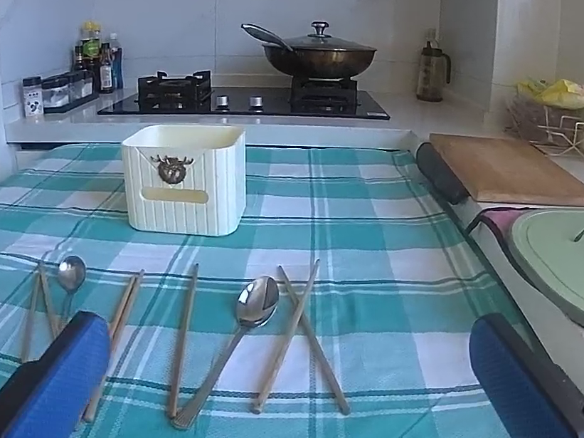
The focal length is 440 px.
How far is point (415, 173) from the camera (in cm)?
82.8
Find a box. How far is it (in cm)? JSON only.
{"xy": [186, 178], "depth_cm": 55.6}
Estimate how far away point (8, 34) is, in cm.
93.4
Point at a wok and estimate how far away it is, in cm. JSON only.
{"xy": [321, 56], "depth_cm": 106.8}
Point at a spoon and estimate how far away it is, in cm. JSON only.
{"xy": [257, 300], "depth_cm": 42.7}
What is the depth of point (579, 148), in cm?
80.6
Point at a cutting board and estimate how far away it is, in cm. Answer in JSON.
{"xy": [494, 169], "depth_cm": 63.5}
